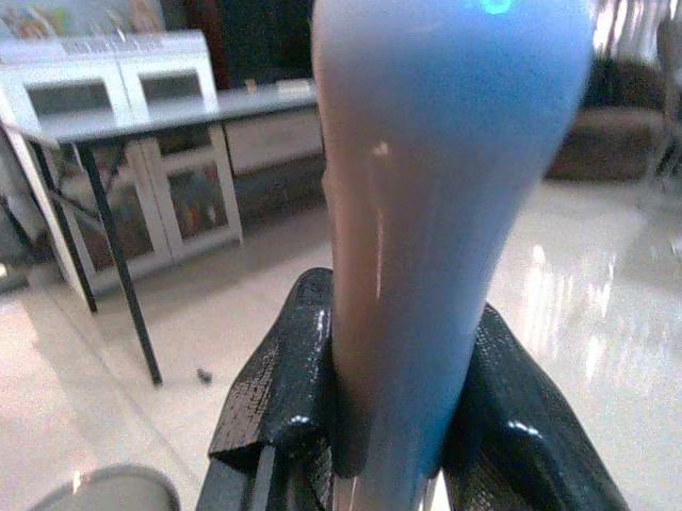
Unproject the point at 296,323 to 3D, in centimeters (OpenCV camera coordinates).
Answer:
(-0.7, 1.1, 6.7)

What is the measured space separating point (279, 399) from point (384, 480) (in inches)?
1.06

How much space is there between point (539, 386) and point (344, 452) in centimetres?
3.2

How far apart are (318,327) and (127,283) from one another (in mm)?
1086

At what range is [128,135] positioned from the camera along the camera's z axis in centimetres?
94.9

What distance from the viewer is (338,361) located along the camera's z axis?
0.207 feet

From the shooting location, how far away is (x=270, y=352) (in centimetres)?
6.4

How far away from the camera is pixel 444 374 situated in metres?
0.059

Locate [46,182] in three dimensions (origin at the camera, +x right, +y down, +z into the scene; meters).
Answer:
(-0.887, -0.213, 1.287)

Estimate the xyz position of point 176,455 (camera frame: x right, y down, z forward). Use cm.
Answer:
(-37.2, 44.7, 95.9)

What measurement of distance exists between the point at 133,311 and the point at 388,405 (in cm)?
112.2

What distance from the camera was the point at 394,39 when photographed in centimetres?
4.6

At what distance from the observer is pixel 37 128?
1036 mm

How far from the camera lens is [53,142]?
2.942 ft

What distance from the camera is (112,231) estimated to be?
0.985 m

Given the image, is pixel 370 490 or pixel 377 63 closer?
pixel 377 63

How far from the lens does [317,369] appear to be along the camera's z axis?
60mm

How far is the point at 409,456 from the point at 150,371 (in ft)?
3.971
